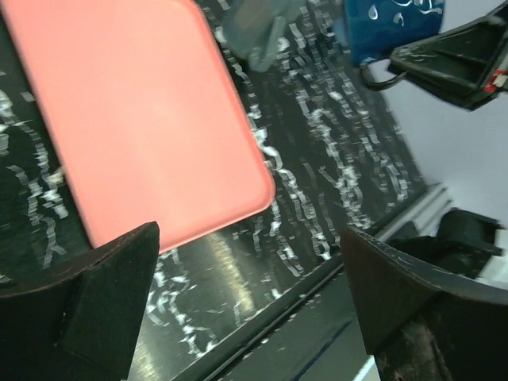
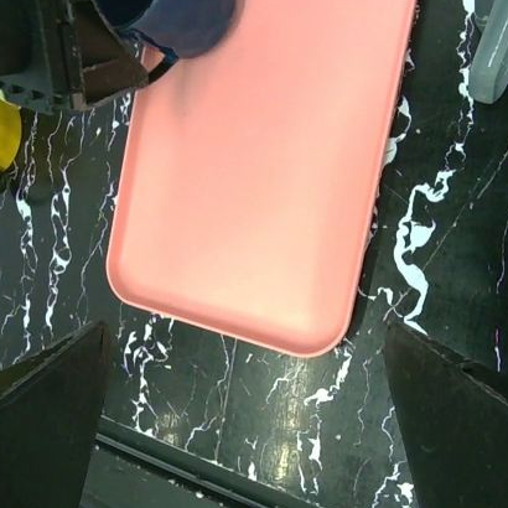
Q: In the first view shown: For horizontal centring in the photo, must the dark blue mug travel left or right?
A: left
